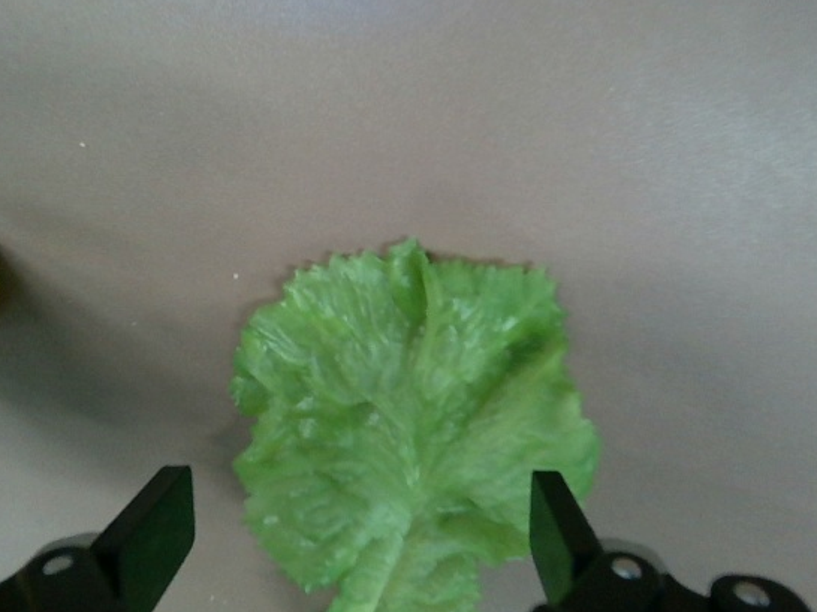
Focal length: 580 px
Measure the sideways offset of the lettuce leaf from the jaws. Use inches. Right by 0.5 inches
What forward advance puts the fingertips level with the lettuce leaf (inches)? 1.0 inches
